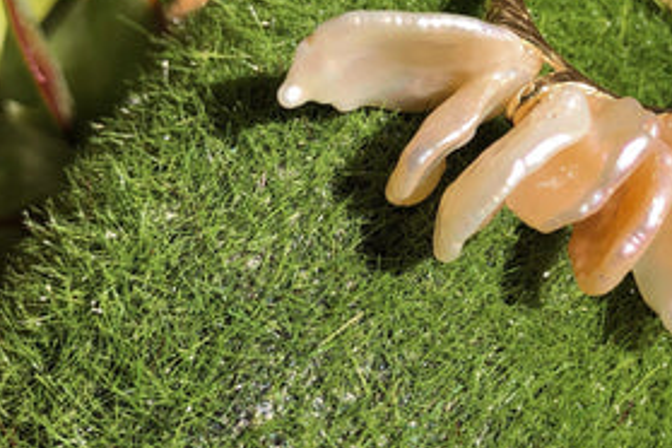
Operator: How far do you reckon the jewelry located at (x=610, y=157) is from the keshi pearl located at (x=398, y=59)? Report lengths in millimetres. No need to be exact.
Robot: approx. 18 mm
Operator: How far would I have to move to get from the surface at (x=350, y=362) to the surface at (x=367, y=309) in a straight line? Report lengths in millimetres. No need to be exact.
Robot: approx. 4 mm
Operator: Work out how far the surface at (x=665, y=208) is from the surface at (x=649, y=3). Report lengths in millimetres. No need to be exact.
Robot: approx. 27 mm
